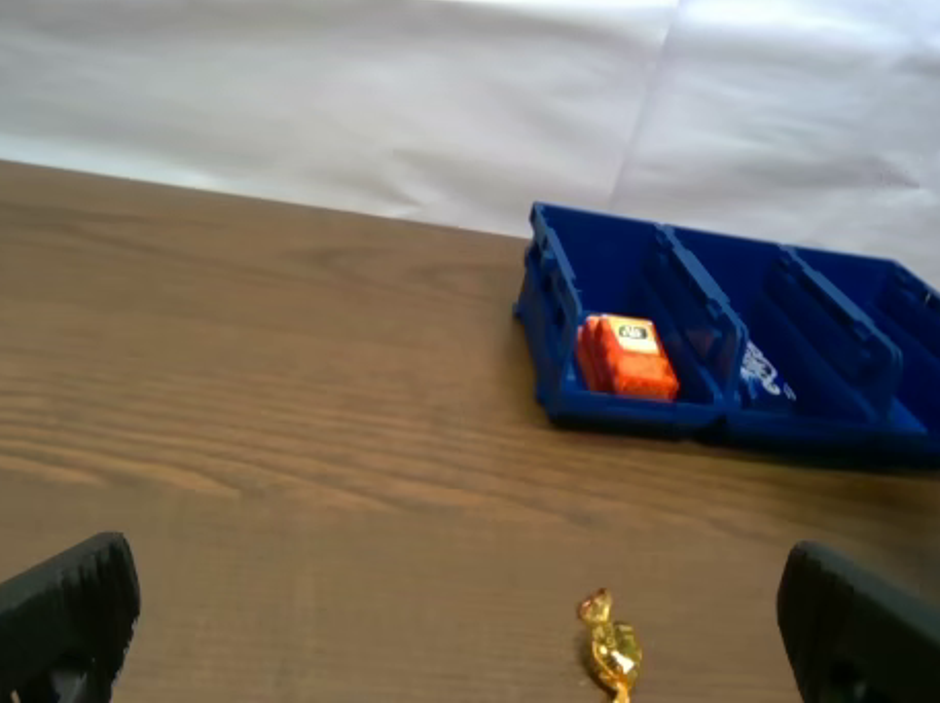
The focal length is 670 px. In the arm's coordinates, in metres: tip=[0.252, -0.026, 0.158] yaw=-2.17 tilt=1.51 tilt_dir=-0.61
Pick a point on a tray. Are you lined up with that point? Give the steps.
Tray: at (829, 426)
Spot straight below the gripper: below the picture
Offset right in the picture ≈ 0.242 m
Offset up in the picture ≈ 0.262 m
Picture right, in the arm's axes = (cos(yaw), sin(yaw)) = (cos(-2.17), sin(-2.17)) = (-0.564, -0.826)
Picture up, in the arm's axes = (-sin(yaw), cos(yaw)) = (0.826, -0.564)
Move = offset right · picture right + offset up · picture up = 0.242 · (-0.564, -0.826) + 0.262 · (0.826, -0.564) = (0.080, -0.348) m
Target = tip + move = (0.252, -0.026) + (0.080, -0.348) = (0.332, -0.374) m
Distance to move = √(0.080² + (-0.348)²) = 0.357 m
Lined up (within 0.02 m)? 0.357 ≥ 0.02, so no
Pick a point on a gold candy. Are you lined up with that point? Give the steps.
Gold candy: at (609, 644)
Spot straight below the gripper: below the picture
Offset right in the picture ≈ 0.092 m
Offset up in the picture ≈ 0.109 m
Picture right, in the arm's axes = (cos(yaw), sin(yaw)) = (cos(-2.17), sin(-2.17)) = (-0.564, -0.826)
Picture up, in the arm's axes = (-sin(yaw), cos(yaw)) = (0.826, -0.564)
Move = offset right · picture right + offset up · picture up = 0.092 · (-0.564, -0.826) + 0.109 · (0.826, -0.564) = (0.038, -0.137) m
Target = tip + move = (0.252, -0.026) + (0.038, -0.137) = (0.290, -0.163) m
Distance to move = √(0.038² + (-0.137)²) = 0.142 m
Lined up (within 0.02 m)? 0.142 ≥ 0.02, so no
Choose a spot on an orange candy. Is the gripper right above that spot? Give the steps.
Orange candy: at (628, 358)
Spot straight below the gripper: below the picture
Offset right in the picture ≈ 0.115 m
Offset up in the picture ≈ 0.273 m
Picture right, in the arm's axes = (cos(yaw), sin(yaw)) = (cos(-2.17), sin(-2.17)) = (-0.564, -0.826)
Picture up, in the arm's axes = (-sin(yaw), cos(yaw)) = (0.826, -0.564)
Move = offset right · picture right + offset up · picture up = 0.115 · (-0.564, -0.826) + 0.273 · (0.826, -0.564) = (0.161, -0.249) m
Target = tip + move = (0.252, -0.026) + (0.161, -0.249) = (0.413, -0.275) m
Distance to move = √(0.161² + (-0.249)²) = 0.297 m
Lined up (within 0.02 m)? 0.297 ≥ 0.02, so no
